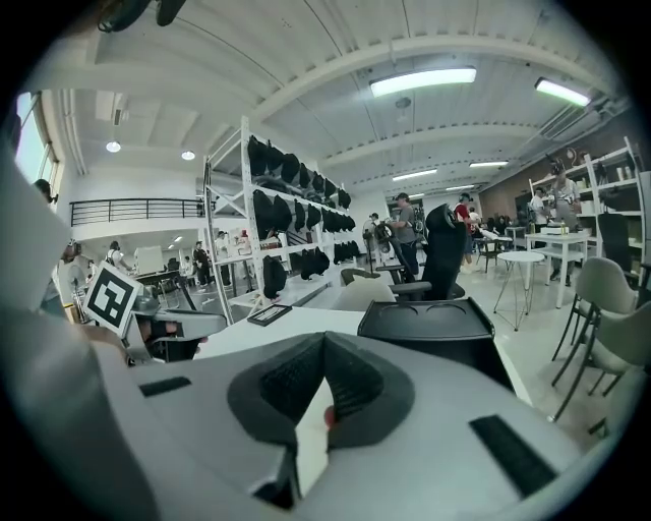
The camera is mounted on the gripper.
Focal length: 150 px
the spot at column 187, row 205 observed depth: 4.3 metres
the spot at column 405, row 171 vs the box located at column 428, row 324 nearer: the box located at column 428, row 324
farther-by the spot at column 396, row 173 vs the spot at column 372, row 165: 0.5 metres
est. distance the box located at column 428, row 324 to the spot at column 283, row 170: 1.3 metres
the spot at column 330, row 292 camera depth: 2.5 metres
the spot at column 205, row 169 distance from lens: 1.0 metres
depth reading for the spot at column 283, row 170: 1.1 metres
